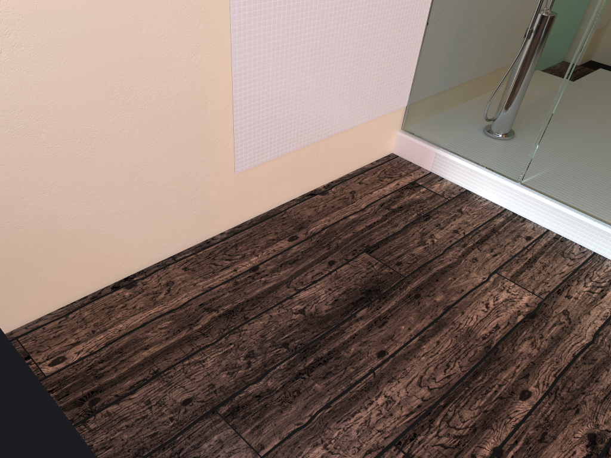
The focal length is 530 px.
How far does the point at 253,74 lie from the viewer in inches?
71.2

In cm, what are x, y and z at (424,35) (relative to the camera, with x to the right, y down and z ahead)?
(54, -97, 238)

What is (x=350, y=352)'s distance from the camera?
174cm

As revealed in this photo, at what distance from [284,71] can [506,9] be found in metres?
0.93

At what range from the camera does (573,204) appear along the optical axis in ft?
7.31

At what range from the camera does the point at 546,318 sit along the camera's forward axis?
6.29ft

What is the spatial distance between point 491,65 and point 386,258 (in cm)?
93

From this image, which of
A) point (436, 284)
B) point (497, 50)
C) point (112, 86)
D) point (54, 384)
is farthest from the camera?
point (497, 50)

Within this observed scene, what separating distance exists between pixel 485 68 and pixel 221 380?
5.47 ft

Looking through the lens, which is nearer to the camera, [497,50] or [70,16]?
[70,16]

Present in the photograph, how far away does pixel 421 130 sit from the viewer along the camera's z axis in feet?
8.59

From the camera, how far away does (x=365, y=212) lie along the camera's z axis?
235 cm

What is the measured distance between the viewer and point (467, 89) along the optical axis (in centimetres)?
234

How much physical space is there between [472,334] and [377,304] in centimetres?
34

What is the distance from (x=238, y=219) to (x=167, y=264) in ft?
1.19

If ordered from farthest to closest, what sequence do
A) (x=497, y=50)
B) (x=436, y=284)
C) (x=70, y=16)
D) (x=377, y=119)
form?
1. (x=377, y=119)
2. (x=497, y=50)
3. (x=436, y=284)
4. (x=70, y=16)

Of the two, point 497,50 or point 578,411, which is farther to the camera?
point 497,50

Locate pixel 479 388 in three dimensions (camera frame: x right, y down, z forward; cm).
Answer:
(55, 44, 167)

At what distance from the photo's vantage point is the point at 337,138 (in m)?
2.37

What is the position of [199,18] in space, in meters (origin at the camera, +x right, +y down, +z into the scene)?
(-0.31, -0.68, 1.55)

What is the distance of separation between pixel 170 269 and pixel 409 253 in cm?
95

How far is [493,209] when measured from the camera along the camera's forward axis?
7.98 feet

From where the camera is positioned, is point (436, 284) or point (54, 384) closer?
point (54, 384)
